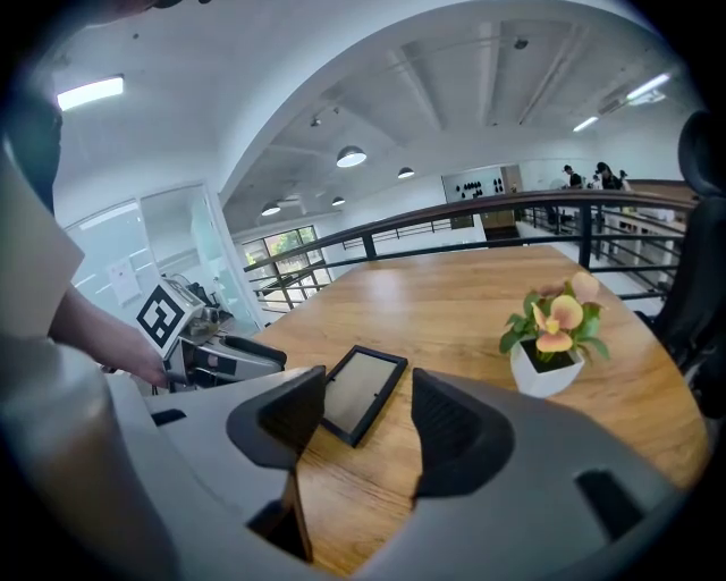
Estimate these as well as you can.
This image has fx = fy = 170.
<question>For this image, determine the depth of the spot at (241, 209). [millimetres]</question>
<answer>3751 mm</answer>
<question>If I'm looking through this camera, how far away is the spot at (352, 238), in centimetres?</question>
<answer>117.0 cm</answer>
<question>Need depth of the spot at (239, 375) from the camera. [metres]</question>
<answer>0.159 m</answer>
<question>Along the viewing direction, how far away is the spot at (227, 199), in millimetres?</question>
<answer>2020 mm</answer>
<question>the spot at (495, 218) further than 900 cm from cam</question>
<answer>Nope</answer>
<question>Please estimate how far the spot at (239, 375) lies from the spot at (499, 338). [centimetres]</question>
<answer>38.7 cm</answer>
